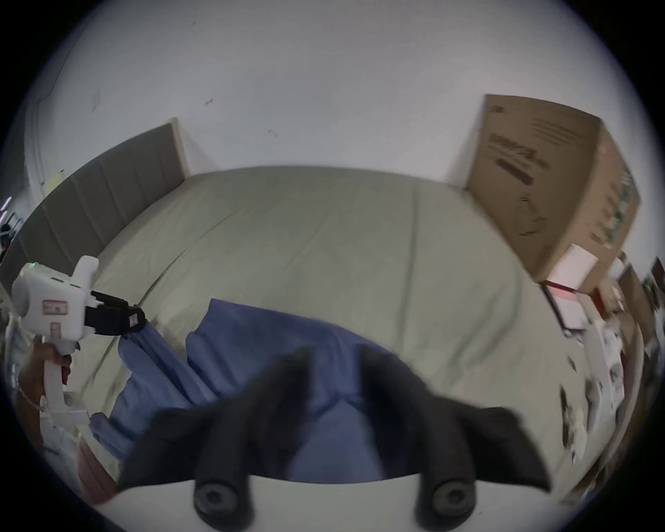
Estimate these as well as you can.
> Depth check: which is nearer the camera, point (443,189) or point (475,255)?
point (475,255)
> How far off is point (412,195) from whoever took this picture? Answer in inches. Digits only.
25.1
> From where this photo was taken, how far away is point (290,306)? Answer in inches. Digits only.
11.9
> Distance of point (290,306) relative to point (475,255)? Answer in inches. Digits only.
17.9
> how far past point (323,263) is point (264,170), depth-wise
Answer in inches. Digits only.
16.5
> I'd like the distance from the camera to point (230,343). Answer in inches. Digits only.
9.8
> Straight-line distance, point (230,343) to point (412,195)? Answer in inches. Digits only.
27.1
